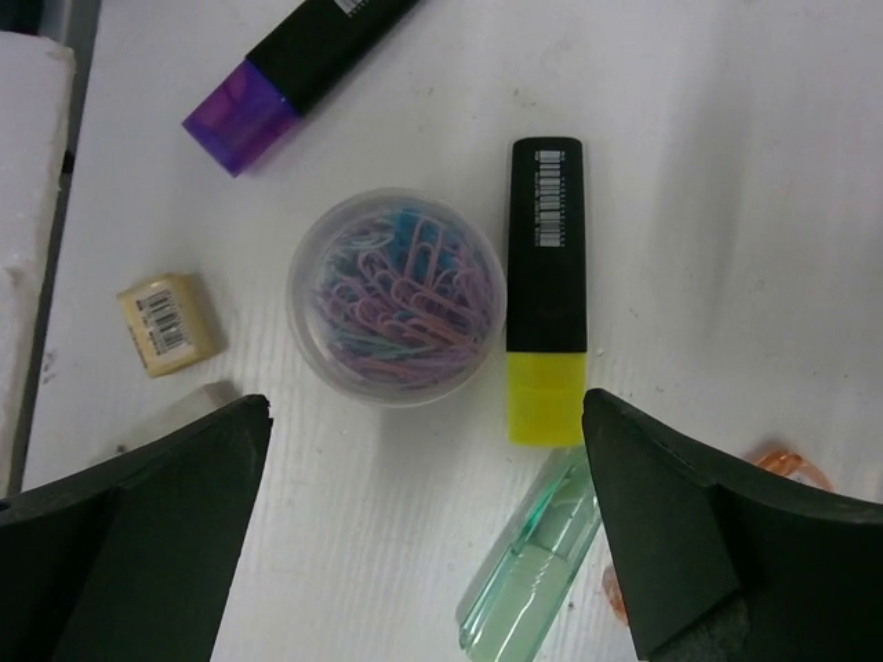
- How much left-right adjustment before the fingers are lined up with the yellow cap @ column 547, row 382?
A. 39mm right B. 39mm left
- A
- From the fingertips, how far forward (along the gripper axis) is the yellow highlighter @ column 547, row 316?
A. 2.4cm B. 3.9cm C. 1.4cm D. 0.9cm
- B
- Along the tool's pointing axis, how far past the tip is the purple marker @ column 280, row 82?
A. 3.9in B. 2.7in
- A
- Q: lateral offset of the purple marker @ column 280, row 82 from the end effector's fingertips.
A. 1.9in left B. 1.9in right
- A
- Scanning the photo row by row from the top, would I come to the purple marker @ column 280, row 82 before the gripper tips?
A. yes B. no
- A
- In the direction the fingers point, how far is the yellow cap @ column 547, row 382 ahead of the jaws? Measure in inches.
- 0.9in
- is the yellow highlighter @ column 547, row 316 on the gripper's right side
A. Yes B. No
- A
